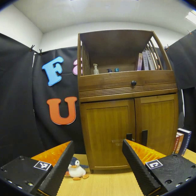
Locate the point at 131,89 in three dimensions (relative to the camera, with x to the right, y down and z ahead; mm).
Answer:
(156, -43, 439)

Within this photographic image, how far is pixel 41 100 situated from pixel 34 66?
44.6 cm

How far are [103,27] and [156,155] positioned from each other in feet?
6.006

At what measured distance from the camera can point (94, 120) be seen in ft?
1.499

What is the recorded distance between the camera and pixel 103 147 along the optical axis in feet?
1.495

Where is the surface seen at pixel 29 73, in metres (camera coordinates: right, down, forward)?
(-0.679, -0.283, 0.770)

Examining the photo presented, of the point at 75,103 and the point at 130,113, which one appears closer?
the point at 130,113

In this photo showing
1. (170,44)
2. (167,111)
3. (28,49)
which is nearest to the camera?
(167,111)

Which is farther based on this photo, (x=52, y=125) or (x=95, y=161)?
(x=52, y=125)

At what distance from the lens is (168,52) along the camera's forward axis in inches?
36.42

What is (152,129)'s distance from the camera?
17.05 inches

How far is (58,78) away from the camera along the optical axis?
34.78 inches

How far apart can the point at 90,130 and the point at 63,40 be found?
1531 mm

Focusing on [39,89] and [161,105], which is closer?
[161,105]

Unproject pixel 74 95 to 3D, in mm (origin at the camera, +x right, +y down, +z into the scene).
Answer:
(-216, -24, 871)

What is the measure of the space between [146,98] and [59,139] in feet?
2.861

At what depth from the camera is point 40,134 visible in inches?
31.84

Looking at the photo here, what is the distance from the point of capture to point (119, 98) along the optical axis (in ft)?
1.460

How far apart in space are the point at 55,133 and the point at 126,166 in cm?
71.6

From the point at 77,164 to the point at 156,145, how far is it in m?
0.473

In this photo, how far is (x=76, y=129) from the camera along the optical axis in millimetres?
840

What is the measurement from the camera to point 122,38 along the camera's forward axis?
0.587m

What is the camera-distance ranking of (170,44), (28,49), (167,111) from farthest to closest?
(170,44) → (28,49) → (167,111)
